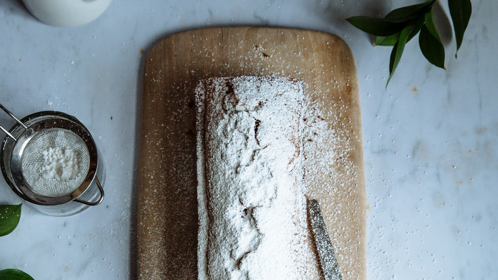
Could you tell me the width of the fine mesh sieve seen at (53, 163), in centimeters? Just the number. 8.5
